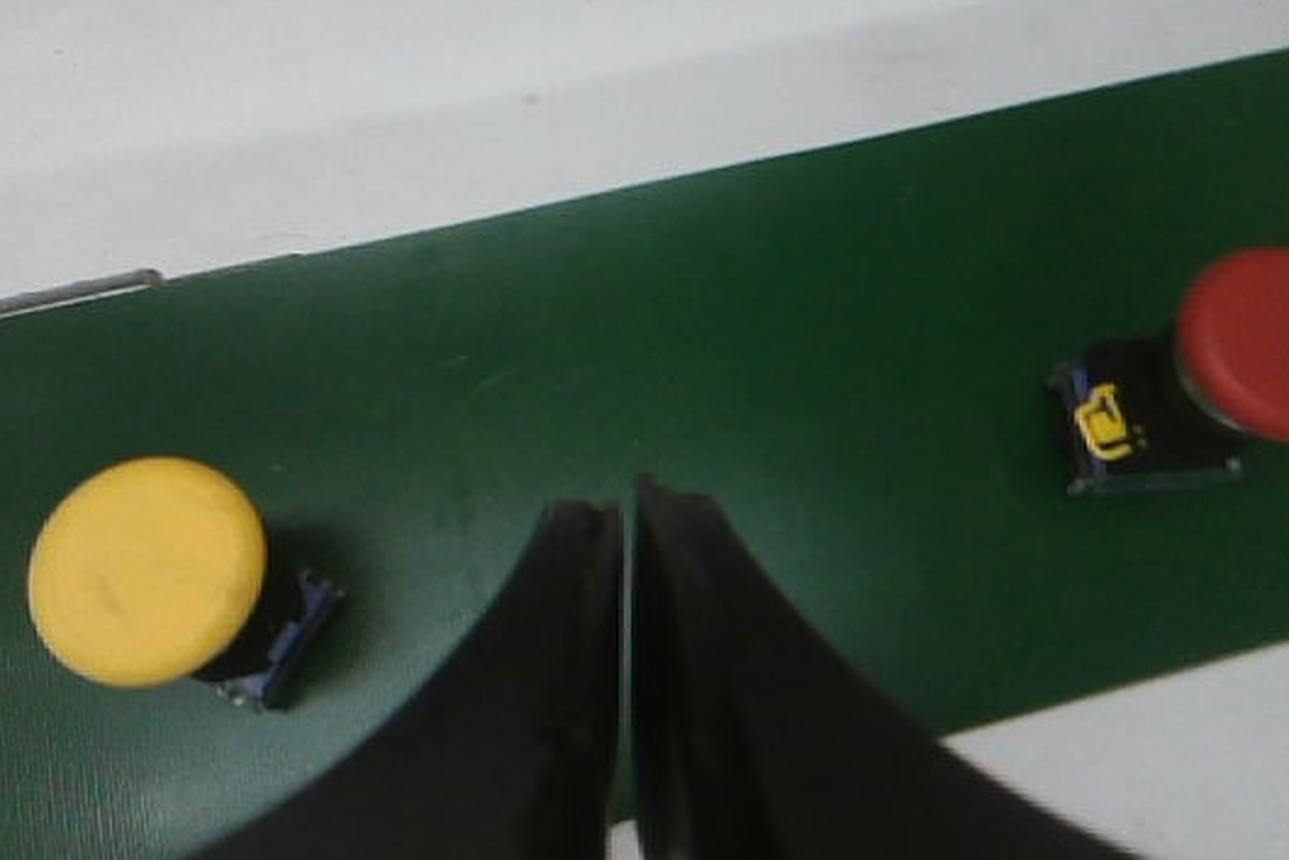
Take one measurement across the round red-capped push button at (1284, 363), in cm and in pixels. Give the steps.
True size ≈ 3.8 cm
Opposite edges: (1284, 249), (1284, 439)
Apparent size = 439 - 249 = 190 px
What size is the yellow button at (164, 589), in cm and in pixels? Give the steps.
True size ≈ 3.9 cm
Opposite edges: (70, 495), (223, 648)
Apparent size = √((223 - 70)² + (648 - 495)²) = 216 px
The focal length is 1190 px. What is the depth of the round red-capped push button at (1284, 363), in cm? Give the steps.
Distance = focal length × true size / apparent size = 1190 × 3.8 / 190 = 23.8 cm
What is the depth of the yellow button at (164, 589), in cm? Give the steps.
Distance = focal length × true size / apparent size = 1190 × 3.9 / 216 = 21.5 cm
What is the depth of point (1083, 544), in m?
0.281
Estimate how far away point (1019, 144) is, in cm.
31.6
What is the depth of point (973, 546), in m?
0.280
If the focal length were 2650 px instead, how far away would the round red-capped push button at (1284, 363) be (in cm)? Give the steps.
Distance = focal length × true size / apparent size = 2650 × 3.8 / 190 = 53.0 cm
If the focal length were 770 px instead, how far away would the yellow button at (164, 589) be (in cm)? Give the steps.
Distance = focal length × true size / apparent size = 770 × 3.9 / 216 = 13.9 cm
